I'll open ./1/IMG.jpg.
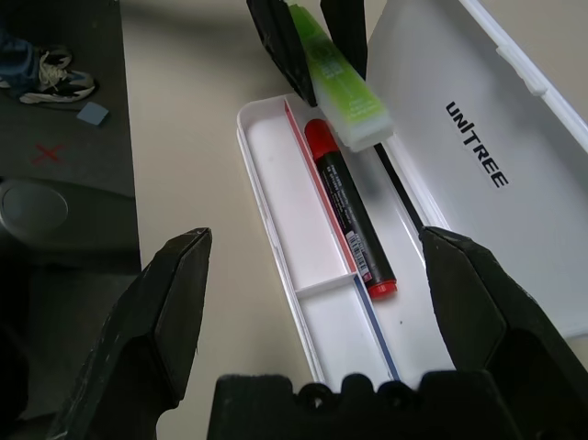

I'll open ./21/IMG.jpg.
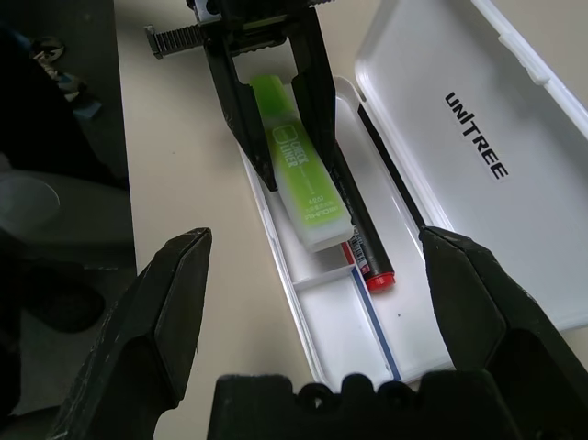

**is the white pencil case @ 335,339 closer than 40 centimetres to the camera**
yes

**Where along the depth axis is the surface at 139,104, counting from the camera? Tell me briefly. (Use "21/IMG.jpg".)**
Approximately 25.4 centimetres.

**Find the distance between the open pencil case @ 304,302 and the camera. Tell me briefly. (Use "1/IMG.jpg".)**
19.7 centimetres, roughly.

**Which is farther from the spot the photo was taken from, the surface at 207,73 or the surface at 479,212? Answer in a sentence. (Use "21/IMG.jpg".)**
It would be the surface at 207,73.

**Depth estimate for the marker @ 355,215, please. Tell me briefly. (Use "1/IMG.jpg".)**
20.5 centimetres.

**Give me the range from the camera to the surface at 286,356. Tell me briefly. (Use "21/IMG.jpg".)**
18.4 centimetres.

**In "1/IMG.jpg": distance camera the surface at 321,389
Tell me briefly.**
6.0 centimetres from the camera.

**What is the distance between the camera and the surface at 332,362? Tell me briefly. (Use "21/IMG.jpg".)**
Looks like 18.1 centimetres.

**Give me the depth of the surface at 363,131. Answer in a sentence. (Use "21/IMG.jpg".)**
It's roughly 24.2 centimetres from the lens.

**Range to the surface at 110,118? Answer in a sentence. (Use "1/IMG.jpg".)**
It's roughly 122.6 centimetres from the lens.

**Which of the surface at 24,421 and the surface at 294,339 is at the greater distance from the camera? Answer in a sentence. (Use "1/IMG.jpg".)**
The surface at 24,421 sits farther back.

